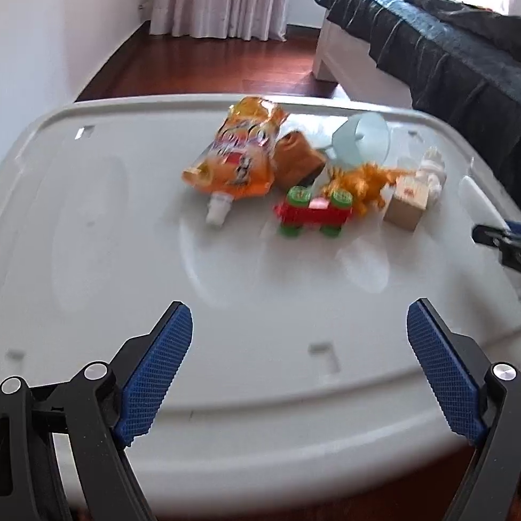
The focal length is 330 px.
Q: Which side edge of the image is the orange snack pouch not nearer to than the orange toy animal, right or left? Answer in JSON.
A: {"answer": "right"}
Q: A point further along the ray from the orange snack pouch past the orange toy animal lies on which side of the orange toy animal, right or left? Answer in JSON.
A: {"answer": "right"}
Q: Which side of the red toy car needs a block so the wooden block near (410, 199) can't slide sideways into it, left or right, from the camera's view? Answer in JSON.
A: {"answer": "right"}
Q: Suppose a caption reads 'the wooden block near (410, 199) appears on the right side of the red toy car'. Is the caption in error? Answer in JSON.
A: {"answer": "no"}
